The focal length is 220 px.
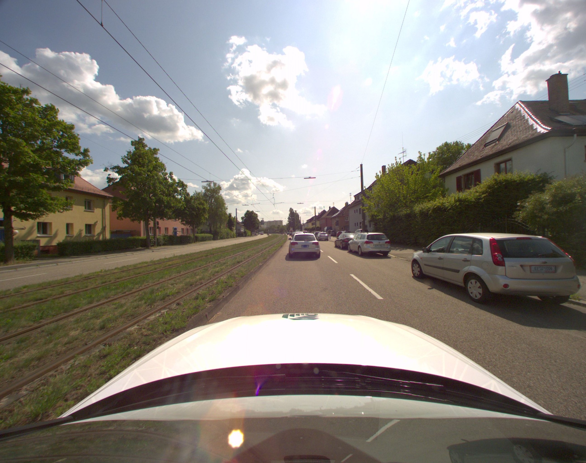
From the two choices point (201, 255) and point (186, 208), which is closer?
point (201, 255)

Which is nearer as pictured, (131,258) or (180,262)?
(180,262)

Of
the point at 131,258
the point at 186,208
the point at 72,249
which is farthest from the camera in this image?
the point at 186,208

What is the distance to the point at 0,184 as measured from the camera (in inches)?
500

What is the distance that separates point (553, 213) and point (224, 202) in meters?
63.9

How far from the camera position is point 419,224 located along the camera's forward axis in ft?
55.9

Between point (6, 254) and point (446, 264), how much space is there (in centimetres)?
2580

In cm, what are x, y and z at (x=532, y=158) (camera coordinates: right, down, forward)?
(1508, -453, 1404)

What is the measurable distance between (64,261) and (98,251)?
7.19 meters

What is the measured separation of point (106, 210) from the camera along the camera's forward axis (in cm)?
2776

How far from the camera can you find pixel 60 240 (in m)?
22.4

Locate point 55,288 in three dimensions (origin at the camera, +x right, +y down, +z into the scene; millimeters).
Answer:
(-6633, 1582, 6014)

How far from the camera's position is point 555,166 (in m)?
13.0

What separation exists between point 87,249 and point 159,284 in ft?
72.6

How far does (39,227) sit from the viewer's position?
2089 cm

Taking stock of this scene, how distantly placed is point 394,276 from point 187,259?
10182 mm

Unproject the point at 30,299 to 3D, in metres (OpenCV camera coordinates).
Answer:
(-6.02, 1.54, 4.94)

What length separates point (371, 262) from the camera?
35.1 feet

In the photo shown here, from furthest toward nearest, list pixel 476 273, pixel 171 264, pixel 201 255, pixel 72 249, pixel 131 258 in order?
pixel 72 249 > pixel 131 258 > pixel 201 255 > pixel 171 264 > pixel 476 273

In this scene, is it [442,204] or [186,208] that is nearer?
[442,204]

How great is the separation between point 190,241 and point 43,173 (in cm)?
2831

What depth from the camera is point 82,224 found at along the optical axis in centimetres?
2464

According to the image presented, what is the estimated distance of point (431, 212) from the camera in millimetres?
15564
